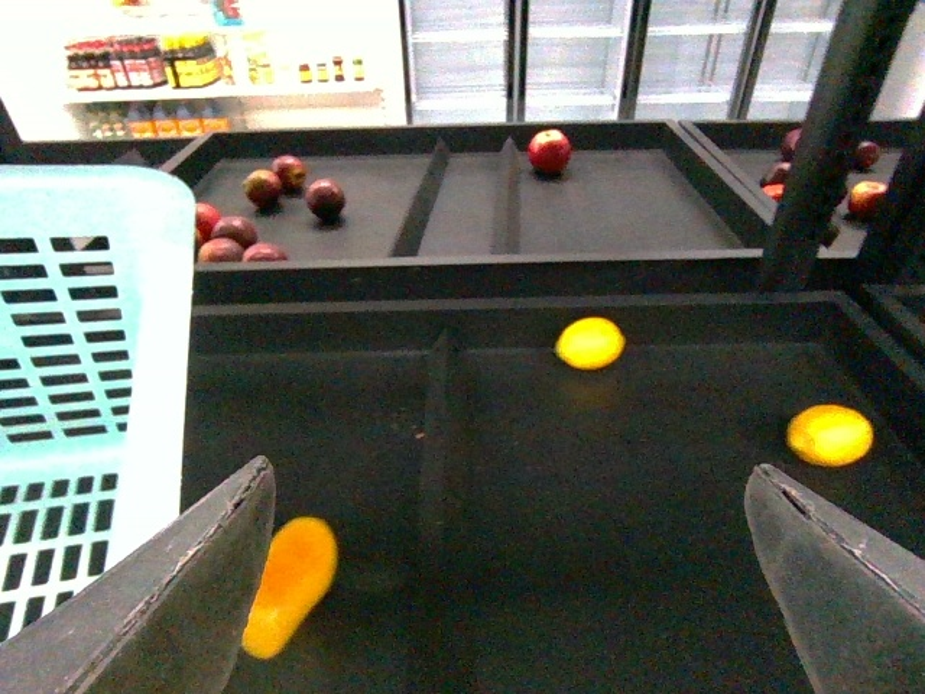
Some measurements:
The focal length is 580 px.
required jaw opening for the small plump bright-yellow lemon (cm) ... 9.2
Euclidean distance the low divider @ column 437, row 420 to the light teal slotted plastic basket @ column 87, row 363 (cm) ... 40.0
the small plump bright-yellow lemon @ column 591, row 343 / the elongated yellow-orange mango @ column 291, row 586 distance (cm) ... 47.7
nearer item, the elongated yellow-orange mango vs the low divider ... elongated yellow-orange mango
